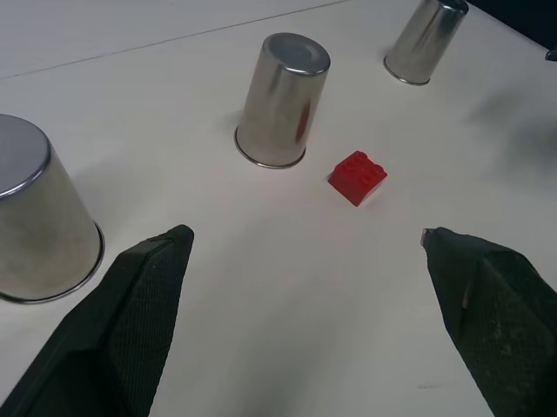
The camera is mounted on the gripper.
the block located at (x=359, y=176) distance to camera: 0.261 meters.
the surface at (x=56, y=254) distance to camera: 0.171 meters.
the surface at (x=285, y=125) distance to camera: 0.251 meters.
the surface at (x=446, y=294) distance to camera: 0.086 meters.
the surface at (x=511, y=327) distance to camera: 0.064 meters.
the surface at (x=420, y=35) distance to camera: 0.363 meters.
